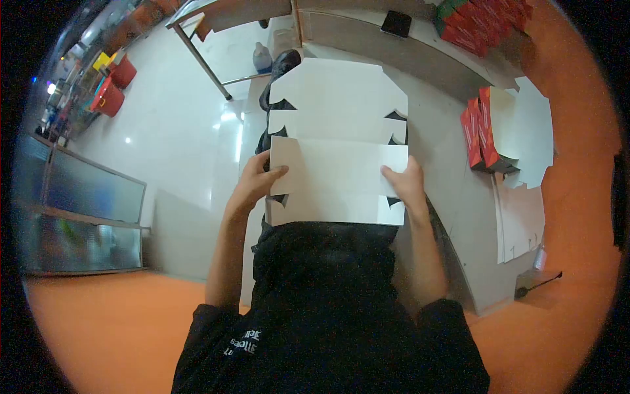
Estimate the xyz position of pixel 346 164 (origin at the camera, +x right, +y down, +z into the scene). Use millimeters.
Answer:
(53, -73, 402)

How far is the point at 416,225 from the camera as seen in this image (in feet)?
1.094

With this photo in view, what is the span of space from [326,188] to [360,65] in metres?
0.285

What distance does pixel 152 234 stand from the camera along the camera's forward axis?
1140 mm

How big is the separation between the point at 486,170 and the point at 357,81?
0.467 metres

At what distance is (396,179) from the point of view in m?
0.354

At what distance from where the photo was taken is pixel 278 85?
0.360m

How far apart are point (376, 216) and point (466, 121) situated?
417mm

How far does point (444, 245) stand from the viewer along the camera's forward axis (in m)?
0.418

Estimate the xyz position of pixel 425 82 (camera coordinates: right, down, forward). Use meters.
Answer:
(0.336, -0.374, 0.492)

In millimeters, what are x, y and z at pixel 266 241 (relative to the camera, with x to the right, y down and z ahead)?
(-109, 86, 398)

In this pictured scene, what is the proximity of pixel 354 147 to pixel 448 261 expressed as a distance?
0.362 m

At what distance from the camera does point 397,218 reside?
1.310ft

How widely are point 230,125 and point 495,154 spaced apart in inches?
54.06

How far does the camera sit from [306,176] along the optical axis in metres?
0.391

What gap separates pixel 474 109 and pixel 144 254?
1952 mm

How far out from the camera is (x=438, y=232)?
42.0 cm

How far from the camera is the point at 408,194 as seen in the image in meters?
0.337
